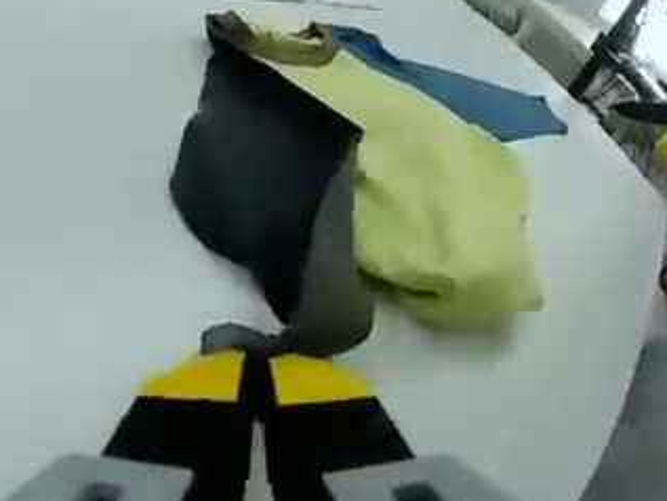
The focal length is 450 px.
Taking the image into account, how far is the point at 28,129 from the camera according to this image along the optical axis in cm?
21.3

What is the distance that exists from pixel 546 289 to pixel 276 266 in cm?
25.2

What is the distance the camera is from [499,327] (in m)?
0.30

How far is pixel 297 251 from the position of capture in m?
0.23

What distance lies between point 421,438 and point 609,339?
0.841 feet

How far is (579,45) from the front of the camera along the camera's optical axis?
1.82m

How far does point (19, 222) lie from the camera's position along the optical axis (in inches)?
7.22

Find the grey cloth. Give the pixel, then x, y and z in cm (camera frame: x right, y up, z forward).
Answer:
(274, 188), at (-3.2, 3.4, 24.1)

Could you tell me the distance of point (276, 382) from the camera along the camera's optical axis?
0.334 feet

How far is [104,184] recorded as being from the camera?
0.725 ft

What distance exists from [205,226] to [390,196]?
119 mm

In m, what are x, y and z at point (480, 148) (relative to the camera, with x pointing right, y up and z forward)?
(0.151, 0.096, 0.422)

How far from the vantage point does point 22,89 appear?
0.23m

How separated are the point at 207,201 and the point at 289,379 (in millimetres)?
151

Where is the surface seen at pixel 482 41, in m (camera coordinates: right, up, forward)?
(0.300, 0.377, 0.744)

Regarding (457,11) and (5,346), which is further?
(457,11)

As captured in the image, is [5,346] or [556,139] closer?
[5,346]

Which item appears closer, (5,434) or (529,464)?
(5,434)
